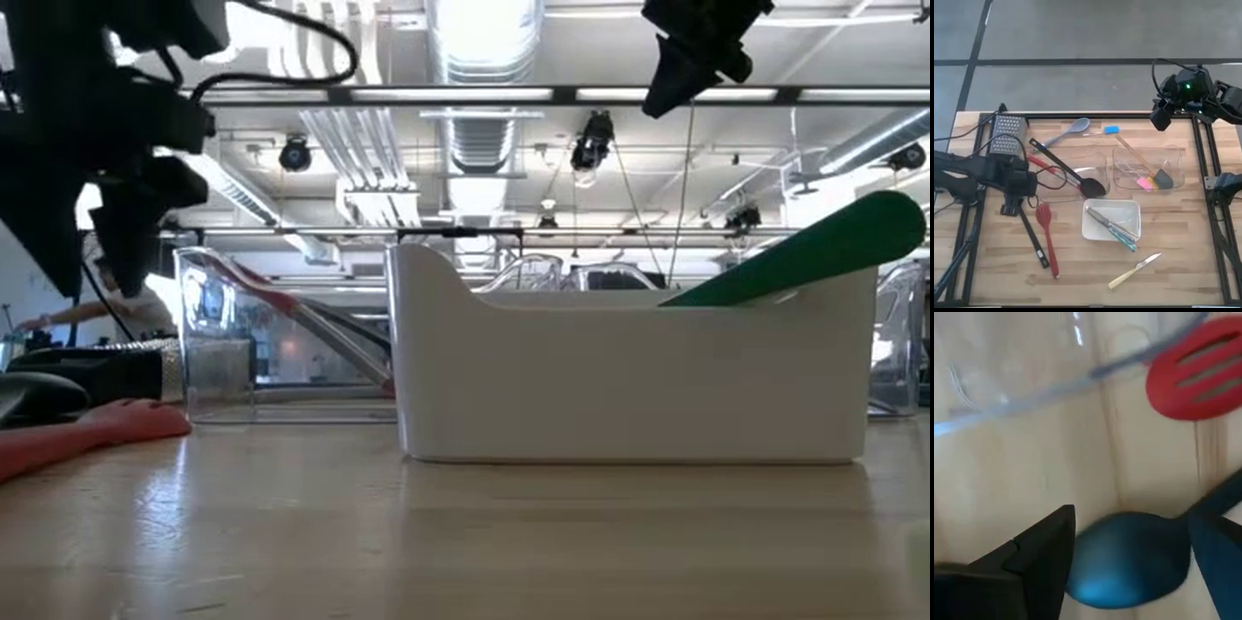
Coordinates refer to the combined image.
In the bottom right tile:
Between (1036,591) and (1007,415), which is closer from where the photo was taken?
(1036,591)

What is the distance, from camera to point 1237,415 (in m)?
0.167

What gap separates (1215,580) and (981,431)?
177 millimetres

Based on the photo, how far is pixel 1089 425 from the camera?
187 mm

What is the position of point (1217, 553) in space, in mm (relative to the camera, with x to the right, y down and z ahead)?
(39, 26, 80)

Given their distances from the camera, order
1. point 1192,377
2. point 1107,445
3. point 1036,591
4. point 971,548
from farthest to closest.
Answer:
point 971,548
point 1107,445
point 1192,377
point 1036,591

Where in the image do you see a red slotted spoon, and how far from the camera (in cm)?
(1217,375), 15.8 cm

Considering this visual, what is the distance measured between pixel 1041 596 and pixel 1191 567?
153 mm

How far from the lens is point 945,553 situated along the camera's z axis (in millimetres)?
227

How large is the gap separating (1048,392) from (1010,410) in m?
0.031

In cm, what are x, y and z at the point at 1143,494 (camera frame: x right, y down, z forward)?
(3.8, 2.0, 18.8)

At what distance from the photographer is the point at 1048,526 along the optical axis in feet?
0.281

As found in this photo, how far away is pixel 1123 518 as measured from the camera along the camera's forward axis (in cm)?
17.7

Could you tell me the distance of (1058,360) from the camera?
0.183 m

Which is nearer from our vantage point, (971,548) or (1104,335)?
(1104,335)

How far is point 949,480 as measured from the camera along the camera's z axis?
21.4cm

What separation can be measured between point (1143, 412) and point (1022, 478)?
0.097 metres

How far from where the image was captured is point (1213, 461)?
17.5cm

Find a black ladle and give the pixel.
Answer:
(1126, 564)
